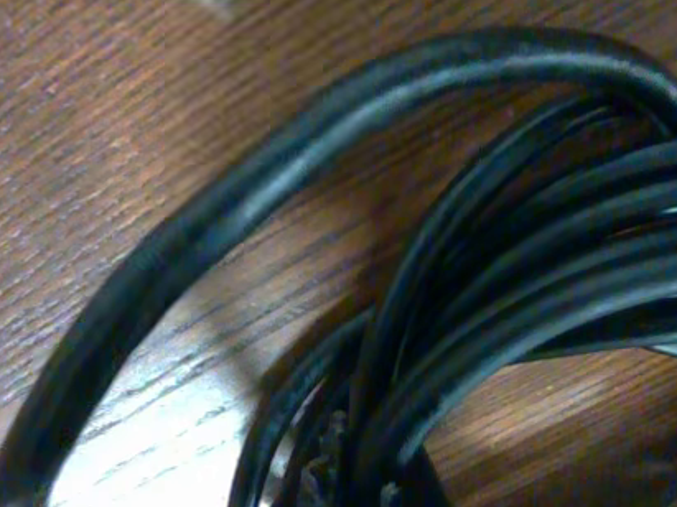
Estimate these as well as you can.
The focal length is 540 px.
Estimate the distance from the camera to the point at (381, 315). Tell me briefly.
Around 0.078 meters.

I want to know how far the point at (38, 285) is from the camera. Tell me briefly.
About 0.093 meters from the camera.

Looking at this photo, what's the depth of the point at (310, 224)? Tell me briefly.
0.090 meters.

Work out how far the point at (101, 4) is from the camera's viewpoint. Tell me briefly.
Depth: 0.078 meters.

Between the point at (384, 224) and the point at (38, 285), how far is it? Tell me briefly.
Estimated: 0.059 meters.

